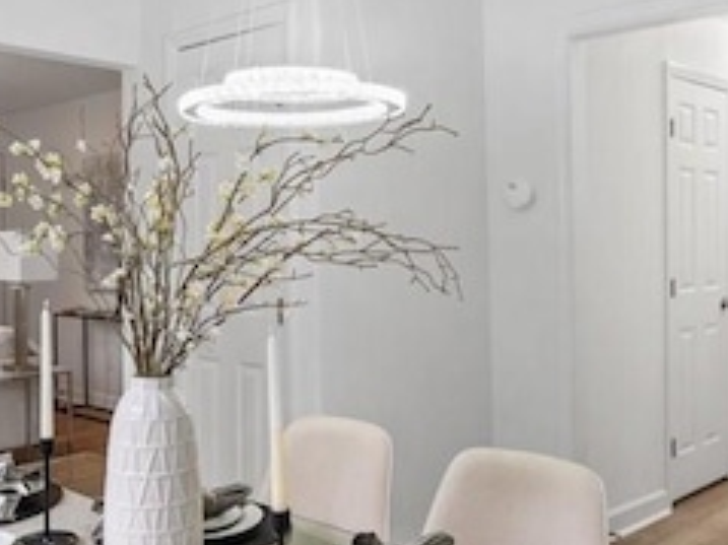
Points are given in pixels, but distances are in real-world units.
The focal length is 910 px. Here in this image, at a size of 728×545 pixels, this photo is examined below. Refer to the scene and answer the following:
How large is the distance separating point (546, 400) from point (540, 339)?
243 mm

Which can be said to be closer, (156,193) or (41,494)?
(156,193)

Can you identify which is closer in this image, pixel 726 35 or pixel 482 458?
pixel 482 458

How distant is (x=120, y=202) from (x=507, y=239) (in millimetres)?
2596

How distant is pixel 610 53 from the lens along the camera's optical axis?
3.92 m

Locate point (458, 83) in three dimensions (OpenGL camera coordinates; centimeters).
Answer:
(37, 77, -371)

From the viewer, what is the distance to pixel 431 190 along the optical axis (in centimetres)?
359

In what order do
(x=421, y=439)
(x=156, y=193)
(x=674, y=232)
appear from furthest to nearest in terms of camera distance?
(x=674, y=232) > (x=421, y=439) > (x=156, y=193)

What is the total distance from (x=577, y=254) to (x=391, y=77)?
40.5 inches

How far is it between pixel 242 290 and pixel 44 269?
4.31 meters

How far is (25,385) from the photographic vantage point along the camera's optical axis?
17.6 ft

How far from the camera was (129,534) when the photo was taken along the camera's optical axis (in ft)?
4.50

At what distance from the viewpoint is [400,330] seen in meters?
3.46

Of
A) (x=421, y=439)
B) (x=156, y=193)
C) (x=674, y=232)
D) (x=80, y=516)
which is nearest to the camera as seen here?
(x=156, y=193)

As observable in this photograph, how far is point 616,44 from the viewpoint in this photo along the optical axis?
3.95 meters

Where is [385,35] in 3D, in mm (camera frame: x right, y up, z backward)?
(68, 894, -3396)

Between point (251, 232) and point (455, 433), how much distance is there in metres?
2.46

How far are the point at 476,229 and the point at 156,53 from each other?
1.52 meters

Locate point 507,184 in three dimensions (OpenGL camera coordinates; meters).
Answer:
(0.57, 0.37, -3.79)

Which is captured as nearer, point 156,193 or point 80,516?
point 156,193

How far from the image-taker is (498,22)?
3.81 meters

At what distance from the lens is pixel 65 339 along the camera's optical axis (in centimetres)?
745

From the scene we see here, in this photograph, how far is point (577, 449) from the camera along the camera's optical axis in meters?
3.71
